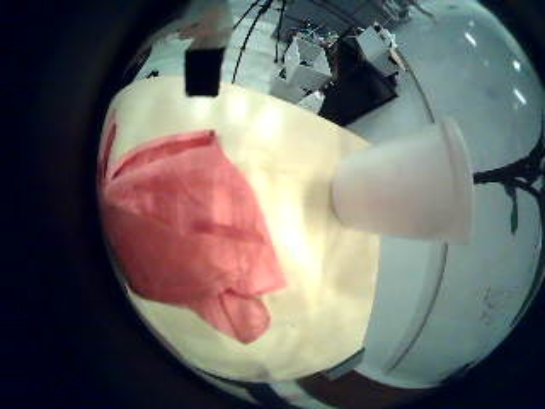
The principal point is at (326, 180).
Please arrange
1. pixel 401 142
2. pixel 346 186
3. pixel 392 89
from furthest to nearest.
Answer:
pixel 392 89 > pixel 346 186 > pixel 401 142

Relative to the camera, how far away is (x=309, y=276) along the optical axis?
18.8 cm

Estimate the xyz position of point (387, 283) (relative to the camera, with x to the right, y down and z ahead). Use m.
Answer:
(0.392, 0.674, 0.633)

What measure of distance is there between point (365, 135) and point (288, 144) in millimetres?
907

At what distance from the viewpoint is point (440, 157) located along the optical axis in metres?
0.101

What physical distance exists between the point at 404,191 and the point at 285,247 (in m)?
0.181

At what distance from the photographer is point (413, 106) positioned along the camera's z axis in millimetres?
691

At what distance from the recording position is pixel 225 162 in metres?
0.137

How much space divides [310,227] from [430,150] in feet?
0.658

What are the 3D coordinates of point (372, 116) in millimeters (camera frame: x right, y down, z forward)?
(368, -517, 946)

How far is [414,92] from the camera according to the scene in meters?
0.677

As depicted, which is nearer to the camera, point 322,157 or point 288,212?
point 288,212

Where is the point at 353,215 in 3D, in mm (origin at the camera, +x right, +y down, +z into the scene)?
(42, 57, 199)

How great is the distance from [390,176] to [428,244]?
0.692 m

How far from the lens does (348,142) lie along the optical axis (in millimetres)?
295

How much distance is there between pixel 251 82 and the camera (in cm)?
84.8

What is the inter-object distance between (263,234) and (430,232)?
211 mm

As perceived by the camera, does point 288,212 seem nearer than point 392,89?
Yes

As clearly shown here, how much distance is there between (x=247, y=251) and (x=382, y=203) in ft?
0.541

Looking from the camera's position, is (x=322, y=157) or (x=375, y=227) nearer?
(x=375, y=227)

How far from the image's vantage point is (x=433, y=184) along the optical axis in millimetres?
104

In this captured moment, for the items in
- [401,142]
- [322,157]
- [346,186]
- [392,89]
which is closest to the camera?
[401,142]

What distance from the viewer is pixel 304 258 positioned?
190 mm
